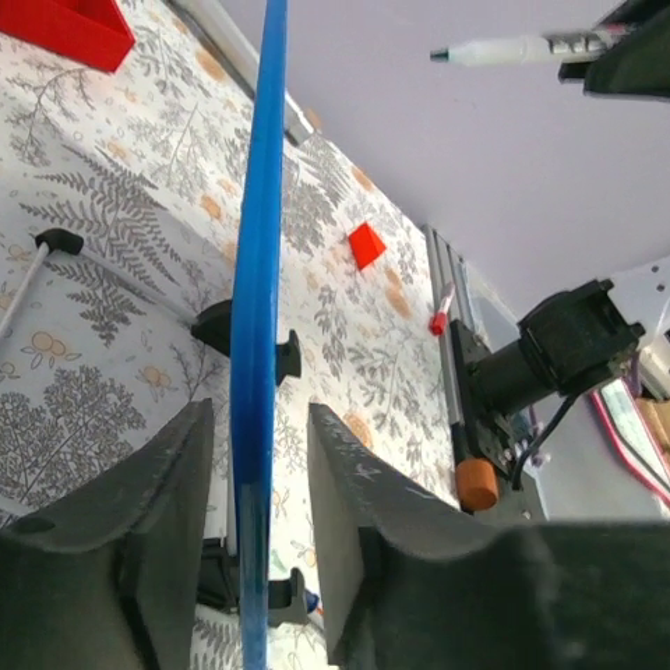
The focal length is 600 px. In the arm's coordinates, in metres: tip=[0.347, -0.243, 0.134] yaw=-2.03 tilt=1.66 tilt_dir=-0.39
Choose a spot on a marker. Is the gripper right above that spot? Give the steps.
Marker: at (581, 45)
Where the gripper would land: (37, 584)
Offset right in the picture ≈ 0.062 m
Offset up in the picture ≈ 0.140 m
Picture right, in the arm's axes = (cos(yaw), sin(yaw)) = (cos(-2.03), sin(-2.03)) = (-0.443, -0.896)
Picture up, in the arm's axes = (-sin(yaw), cos(yaw)) = (0.896, -0.443)
Move = offset right × picture right + offset up × picture up = 0.062 × (-0.443, -0.896) + 0.140 × (0.896, -0.443) = (0.098, -0.118) m
Goal = tip + move = (0.347, -0.243) + (0.098, -0.118) = (0.445, -0.361) m
Distance to move = √(0.098² + (-0.118)²) = 0.153 m
Lined up (within 0.02 m)? 0.153 ≥ 0.02, so no
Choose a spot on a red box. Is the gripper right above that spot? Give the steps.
Red box: at (78, 28)
Where the gripper would land: (37, 584)
Offset right in the picture ≈ -0.091 m (measured in the arm's xy plane; from this camera angle, the point appears right of the landing spot)
Offset up in the picture ≈ 0.350 m
Picture right, in the arm's axes = (cos(yaw), sin(yaw)) = (cos(-2.03), sin(-2.03)) = (-0.443, -0.896)
Picture up, in the arm's axes = (-sin(yaw), cos(yaw)) = (0.896, -0.443)
Move = offset right × picture right + offset up × picture up = -0.091 × (-0.443, -0.896) + 0.350 × (0.896, -0.443) = (0.354, -0.074) m
Goal = tip + move = (0.347, -0.243) + (0.354, -0.074) = (0.701, -0.317) m
Distance to move = √(0.354² + (-0.074)²) = 0.362 m
Lined up (within 0.02 m)? 0.362 ≥ 0.02, so no
